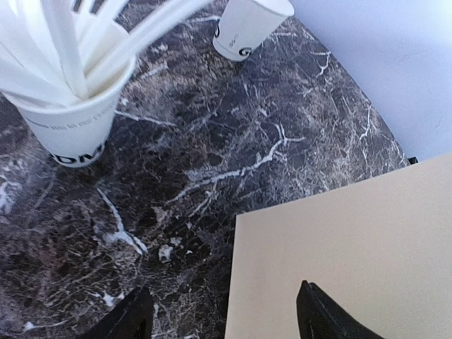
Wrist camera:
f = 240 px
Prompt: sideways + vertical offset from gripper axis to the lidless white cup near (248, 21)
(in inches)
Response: right 1.3, up 6.0

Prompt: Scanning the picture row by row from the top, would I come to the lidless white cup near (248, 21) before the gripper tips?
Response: yes

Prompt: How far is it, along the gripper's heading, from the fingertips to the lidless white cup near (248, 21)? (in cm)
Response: 26.2

